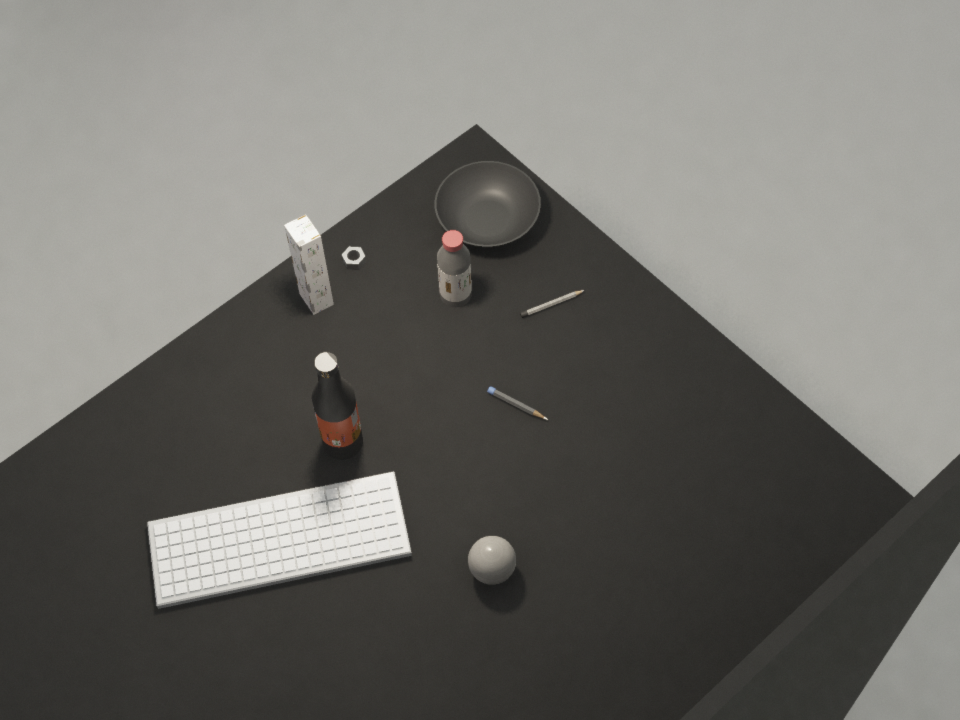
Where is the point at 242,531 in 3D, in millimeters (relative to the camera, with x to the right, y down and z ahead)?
(-336, 243, 2077)

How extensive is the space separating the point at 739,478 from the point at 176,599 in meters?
0.816

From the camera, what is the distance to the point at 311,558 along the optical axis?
2.051m

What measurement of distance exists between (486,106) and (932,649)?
165.8cm

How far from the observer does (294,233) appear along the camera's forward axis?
2.130 metres

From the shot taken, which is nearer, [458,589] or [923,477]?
[458,589]

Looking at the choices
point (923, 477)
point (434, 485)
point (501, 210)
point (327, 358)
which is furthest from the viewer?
point (923, 477)

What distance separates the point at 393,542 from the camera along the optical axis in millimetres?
2061

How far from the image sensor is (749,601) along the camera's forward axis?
2.025 metres

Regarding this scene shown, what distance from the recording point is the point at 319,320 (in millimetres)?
2271

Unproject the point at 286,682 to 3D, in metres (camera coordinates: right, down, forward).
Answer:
(-0.261, 0.435, 1.978)

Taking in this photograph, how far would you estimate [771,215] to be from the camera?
345.0 cm

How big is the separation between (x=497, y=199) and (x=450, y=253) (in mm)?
240

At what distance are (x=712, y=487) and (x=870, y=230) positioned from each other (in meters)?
1.510

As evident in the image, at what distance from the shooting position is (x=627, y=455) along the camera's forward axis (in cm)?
214.3

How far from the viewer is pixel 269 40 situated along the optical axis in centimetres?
375.8

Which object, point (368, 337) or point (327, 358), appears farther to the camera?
point (368, 337)
